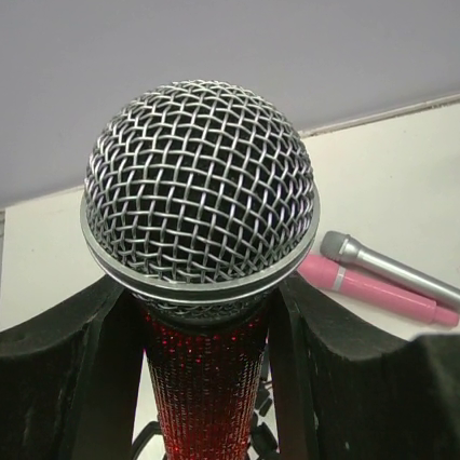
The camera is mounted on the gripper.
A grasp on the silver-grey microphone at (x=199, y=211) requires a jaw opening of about 5.2 centimeters.
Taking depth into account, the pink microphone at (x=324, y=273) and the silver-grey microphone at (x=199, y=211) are 55.6 centimeters apart.
